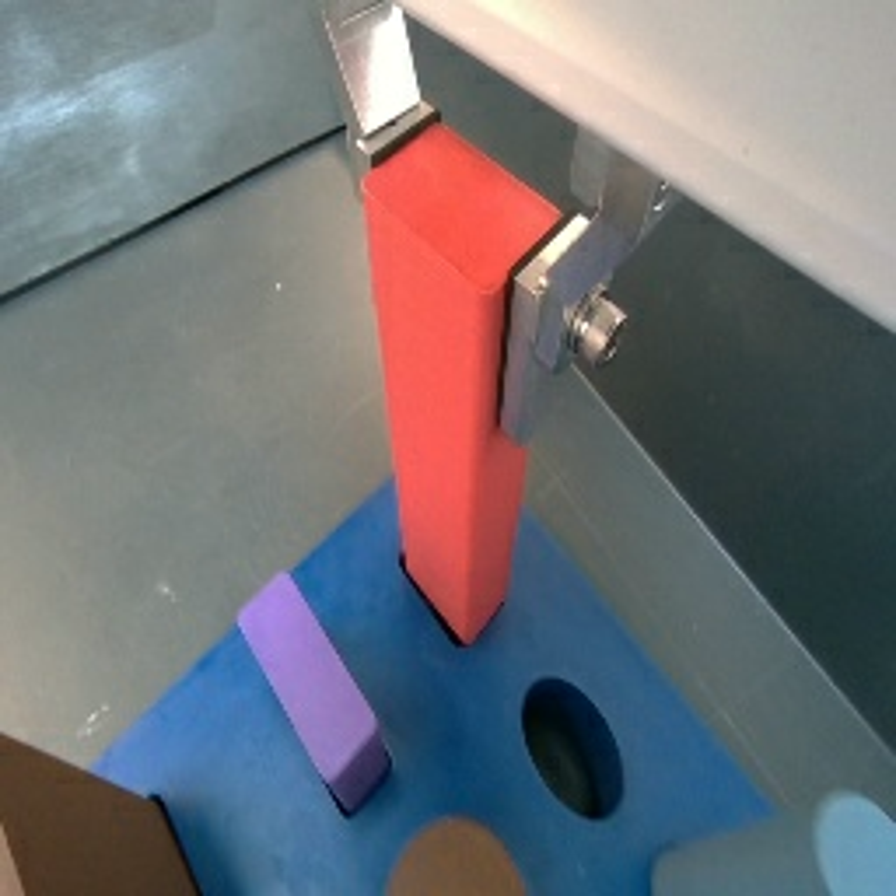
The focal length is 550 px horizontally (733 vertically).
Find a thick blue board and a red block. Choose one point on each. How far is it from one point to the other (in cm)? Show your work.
Thick blue board: at (250, 813), depth ≈ 20.3 cm
Red block: at (446, 225), depth ≈ 11.8 cm
Offset across the image ≈ 15.7 cm
Depth offset = 20.3 − 11.8 = 8.5 cm
Total distance = √(offset across the image² + depth offset²) = √(15.7² + 8.5²) = 17.9 cm
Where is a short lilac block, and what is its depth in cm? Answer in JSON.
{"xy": [341, 733], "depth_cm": 16.7}
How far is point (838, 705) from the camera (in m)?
0.271
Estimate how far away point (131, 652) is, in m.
0.277
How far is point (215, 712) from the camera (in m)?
0.218
